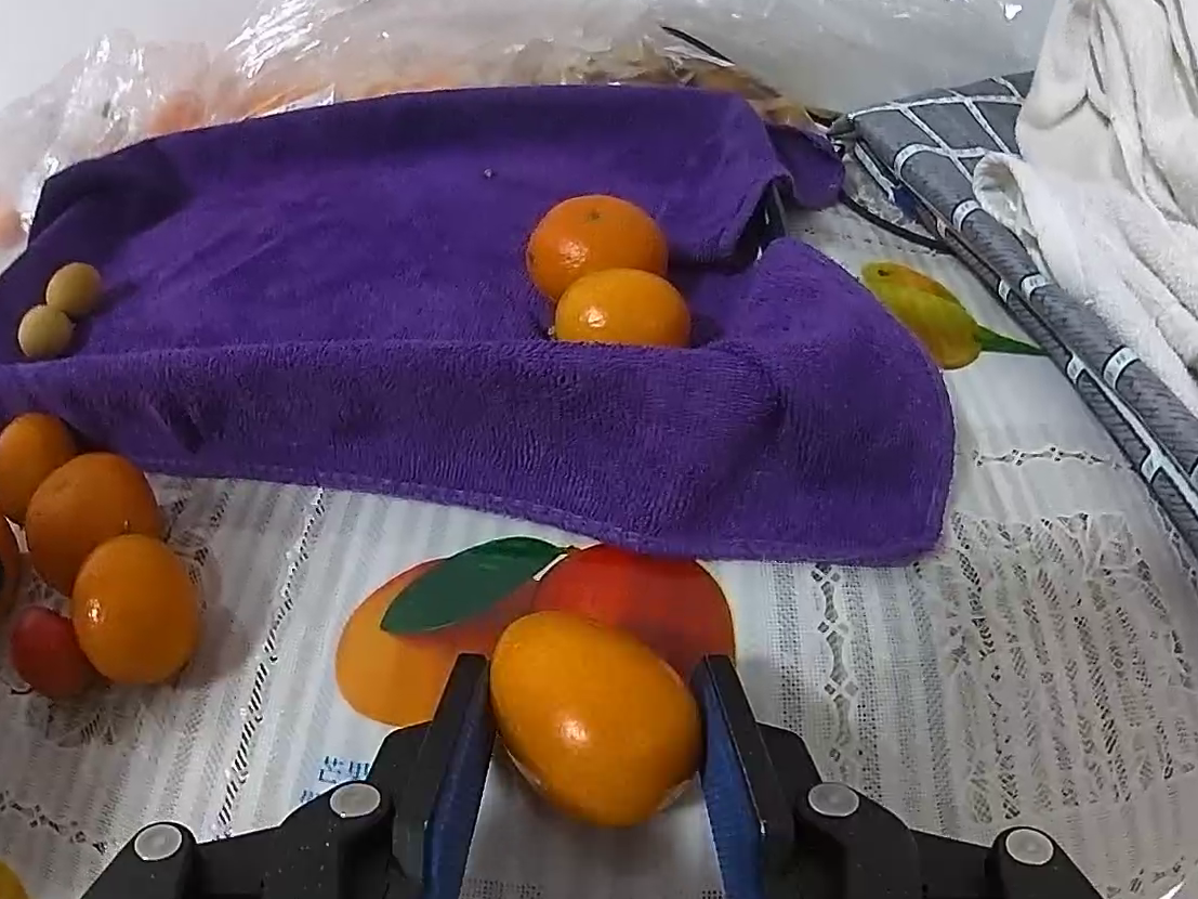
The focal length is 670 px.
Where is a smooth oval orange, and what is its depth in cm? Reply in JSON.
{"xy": [594, 717], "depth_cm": 9.6}
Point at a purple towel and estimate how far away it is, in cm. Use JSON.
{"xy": [318, 307], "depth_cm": 20.8}
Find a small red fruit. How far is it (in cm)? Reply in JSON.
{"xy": [48, 654], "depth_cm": 11.2}
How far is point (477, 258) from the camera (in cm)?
22.0
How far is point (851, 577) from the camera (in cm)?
14.1
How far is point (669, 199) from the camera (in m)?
0.243
